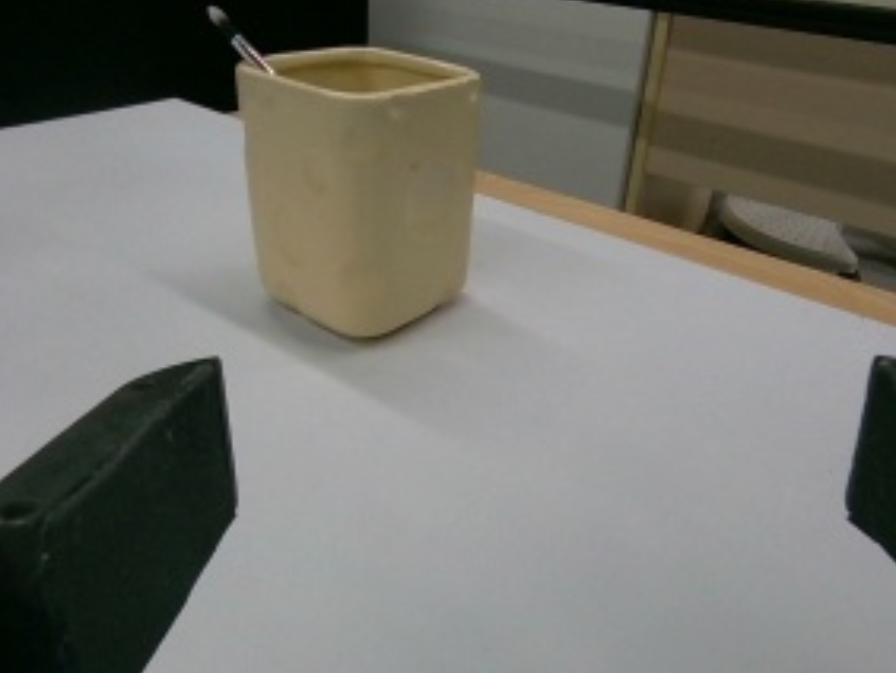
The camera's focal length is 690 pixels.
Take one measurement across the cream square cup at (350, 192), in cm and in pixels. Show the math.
Actual size ≈ 9.6 cm
Edges: (249, 192), (471, 192)
Size in the image = 471 − 249 = 222 px
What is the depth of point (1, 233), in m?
0.381
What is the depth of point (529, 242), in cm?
41.3
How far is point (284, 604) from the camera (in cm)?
19.2
